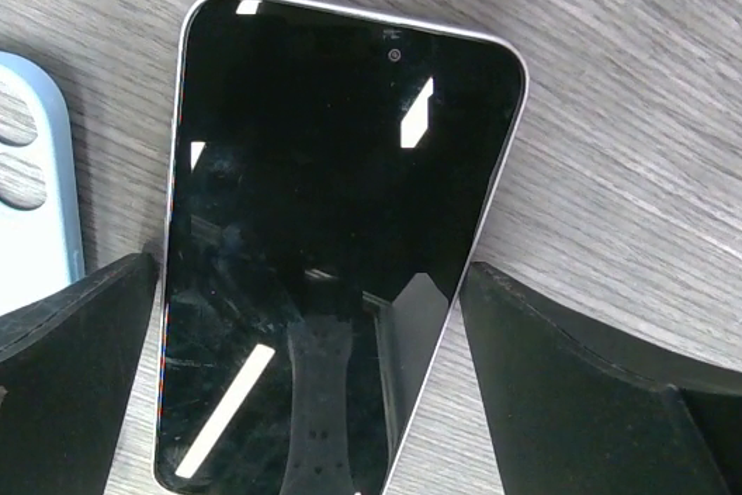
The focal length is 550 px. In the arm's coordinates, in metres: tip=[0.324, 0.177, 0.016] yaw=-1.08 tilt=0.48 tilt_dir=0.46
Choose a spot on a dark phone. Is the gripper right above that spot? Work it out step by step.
Dark phone: at (345, 134)
Spot straight below the gripper: (303, 271)
Gap right in the image ≈ 0.009 m
Gap up in the image ≈ 0.040 m
Image right, in the arm's axes = (cos(yaw), sin(yaw)) = (cos(-1.08), sin(-1.08)) = (0.471, -0.882)
Image up, in the arm's axes = (-sin(yaw), cos(yaw)) = (0.882, 0.471)
Move = gap right · image right + gap up · image up = 0.009 · (0.471, -0.882) + 0.040 · (0.882, 0.471) = (0.040, 0.011) m
New position = tip + move = (0.324, 0.177) + (0.040, 0.011) = (0.364, 0.188) m
Distance to move = √(0.040² + 0.011²) = 0.041 m
Lined up (within 0.02 m)? 0.041 ≥ 0.02, so no
